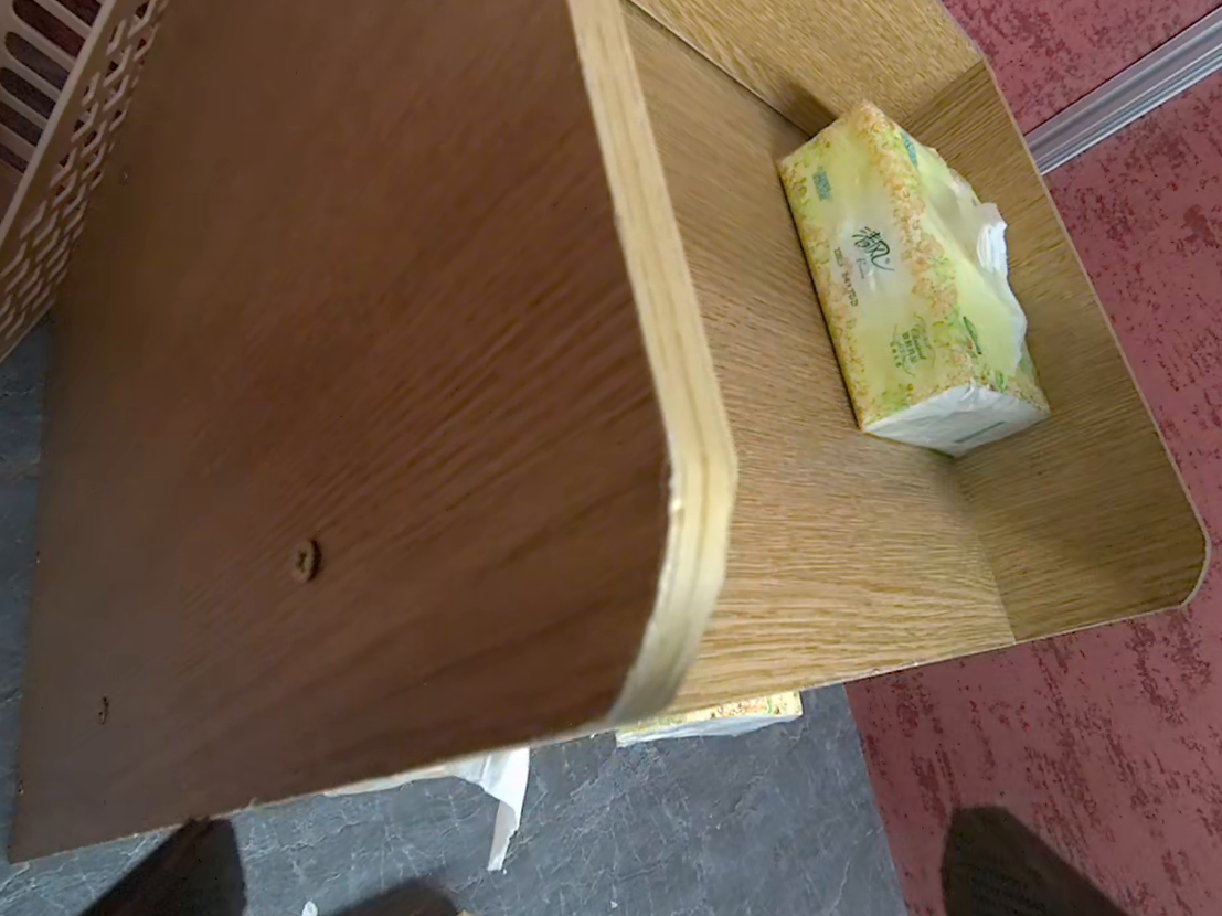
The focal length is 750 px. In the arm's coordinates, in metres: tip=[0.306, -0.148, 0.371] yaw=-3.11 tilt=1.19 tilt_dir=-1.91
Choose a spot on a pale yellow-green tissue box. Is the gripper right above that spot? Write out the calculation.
Pale yellow-green tissue box: at (901, 233)
Spot straight below the gripper: (42, 915)
Error right in the picture ≈ 0.154 m
Error up in the picture ≈ 0.206 m
Picture right, in the arm's axes = (cos(yaw), sin(yaw)) = (cos(-3.11), sin(-3.11)) = (-1.000, -0.032)
Picture up, in the arm's axes = (-sin(yaw), cos(yaw)) = (0.032, -1.000)
Move = error right × picture right + error up × picture up = 0.154 × (-1.000, -0.032) + 0.206 × (0.032, -1.000) = (-0.147, -0.211) m
Goal = tip + move = (0.306, -0.148) + (-0.147, -0.211) = (0.159, -0.359) m
Distance to move = √((-0.147)² + (-0.211)²) = 0.257 m
Lined up (within 0.02 m)? 0.257 ≥ 0.02, so no
